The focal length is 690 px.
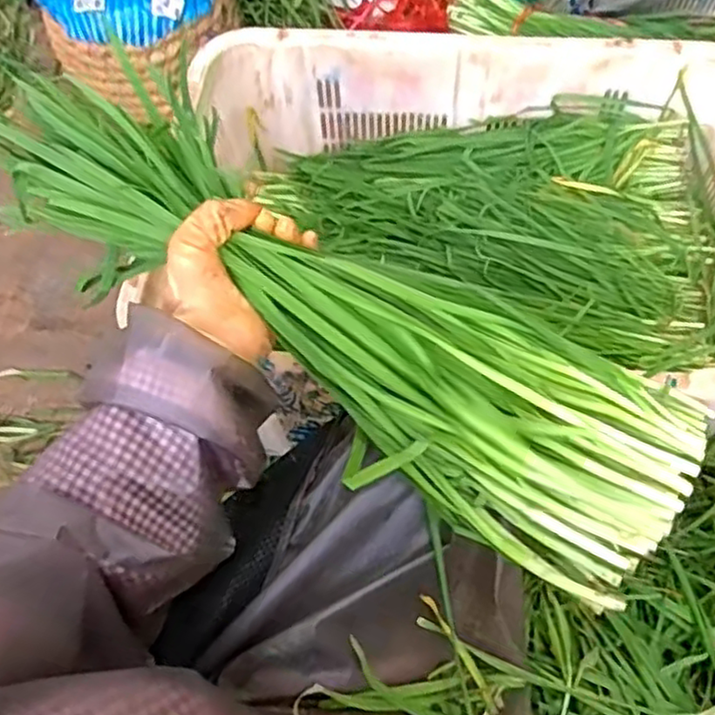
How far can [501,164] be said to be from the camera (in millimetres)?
891

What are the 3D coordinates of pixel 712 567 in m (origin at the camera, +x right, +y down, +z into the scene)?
(0.367, 0.217, 0.675)

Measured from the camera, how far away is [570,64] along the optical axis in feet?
2.841

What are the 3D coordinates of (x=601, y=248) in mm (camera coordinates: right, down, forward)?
(285, -125, 805)

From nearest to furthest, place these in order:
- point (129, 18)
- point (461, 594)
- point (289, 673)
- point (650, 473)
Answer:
point (650, 473), point (289, 673), point (461, 594), point (129, 18)

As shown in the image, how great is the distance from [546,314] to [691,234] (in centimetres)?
22.5

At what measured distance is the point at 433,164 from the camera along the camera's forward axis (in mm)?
918

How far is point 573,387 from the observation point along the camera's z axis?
15.72 inches

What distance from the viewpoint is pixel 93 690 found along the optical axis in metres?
0.255

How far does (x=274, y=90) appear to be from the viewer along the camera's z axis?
921 millimetres

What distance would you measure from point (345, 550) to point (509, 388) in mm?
152

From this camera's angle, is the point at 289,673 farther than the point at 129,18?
No

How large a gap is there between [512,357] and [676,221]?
0.553 m

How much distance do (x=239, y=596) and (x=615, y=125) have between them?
0.720 m

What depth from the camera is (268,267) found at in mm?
435

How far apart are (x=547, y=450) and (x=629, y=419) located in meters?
0.064

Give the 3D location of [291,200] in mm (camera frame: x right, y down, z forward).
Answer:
(-84, -200, 921)

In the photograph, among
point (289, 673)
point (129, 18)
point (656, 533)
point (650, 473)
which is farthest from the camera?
point (129, 18)

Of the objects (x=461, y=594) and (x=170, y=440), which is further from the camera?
(x=461, y=594)

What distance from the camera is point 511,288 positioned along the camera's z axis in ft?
2.590

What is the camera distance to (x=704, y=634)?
573 millimetres

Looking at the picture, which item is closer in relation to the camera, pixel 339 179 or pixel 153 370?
pixel 153 370

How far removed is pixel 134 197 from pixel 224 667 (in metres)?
0.306
